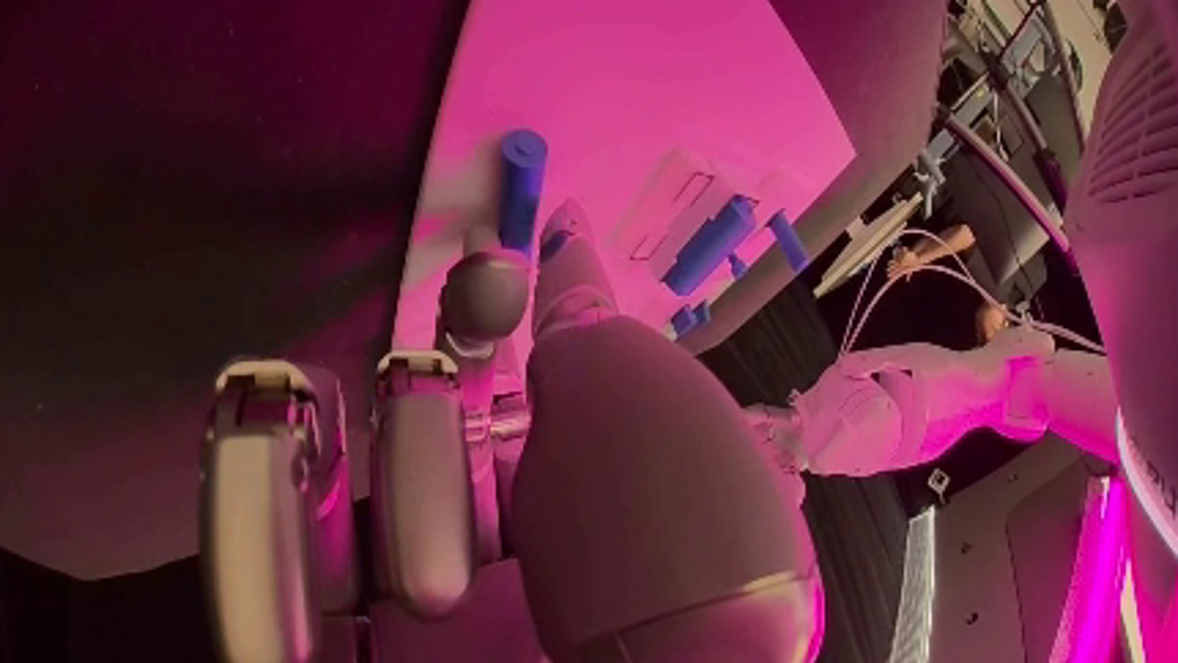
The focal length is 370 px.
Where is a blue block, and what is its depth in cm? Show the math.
Location: (705, 250)
Opposite edges: (669, 289), (750, 203)
Size in the image = sqrt((750 - 669)**2 + (289 - 203)**2) = 118 px
True size ~ 6.2 cm
Depth = focal length * true size / size in the image = 370 * 6.2 / 118 = 19.4 cm
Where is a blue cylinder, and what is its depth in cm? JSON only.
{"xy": [524, 154], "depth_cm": 10.8}
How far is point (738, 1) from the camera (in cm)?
10.4
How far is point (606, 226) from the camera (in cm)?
17.6
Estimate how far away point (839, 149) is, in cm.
25.2
